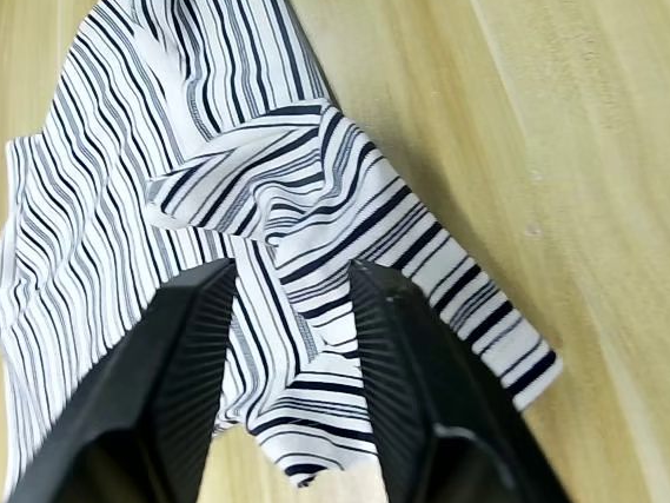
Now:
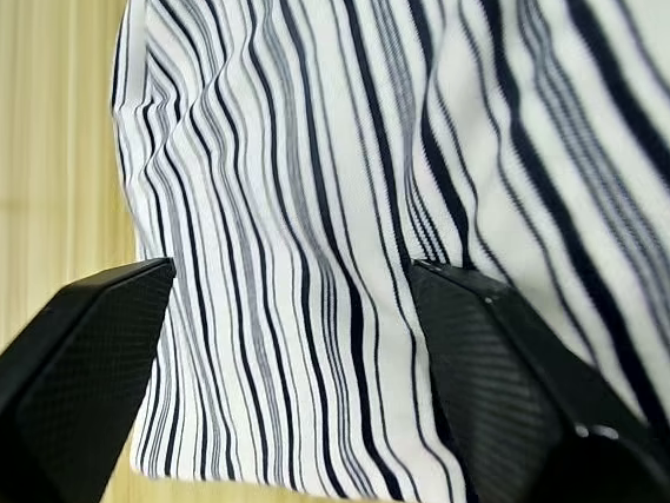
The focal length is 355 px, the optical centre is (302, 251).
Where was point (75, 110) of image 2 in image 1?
out of view
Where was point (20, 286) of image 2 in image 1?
out of view
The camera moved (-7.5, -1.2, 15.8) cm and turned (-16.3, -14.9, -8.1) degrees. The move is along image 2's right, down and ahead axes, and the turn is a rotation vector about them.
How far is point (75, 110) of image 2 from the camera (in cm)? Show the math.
In image 1: out of view, so can't triangulate
Depth ≈ 27.5 cm
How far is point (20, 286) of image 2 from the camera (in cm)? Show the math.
In image 1: out of view, so can't triangulate
Depth ≈ 39.0 cm
